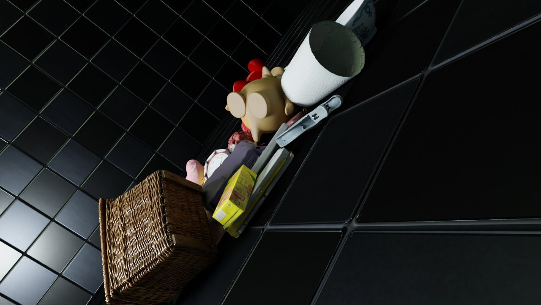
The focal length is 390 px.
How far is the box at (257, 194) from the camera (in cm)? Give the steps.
Edges: (287, 150), (229, 234)
Actual size ≈ 20.9 cm
Size in the image = √((287 − 229)² + (234 − 150)²) = 102 px
Depth = focal length × actual size ÷ size in the image = 390 × 20.9 ÷ 102 = 79.9 cm
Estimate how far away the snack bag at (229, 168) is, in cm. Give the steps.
Edges: (256, 145), (204, 206)
Actual size ≈ 19.2 cm
Size in the image = √((256 − 204)² + (206 − 145)²) = 80 px
Depth = focal length × actual size ÷ size in the image = 390 × 19.2 ÷ 80 = 93.6 cm
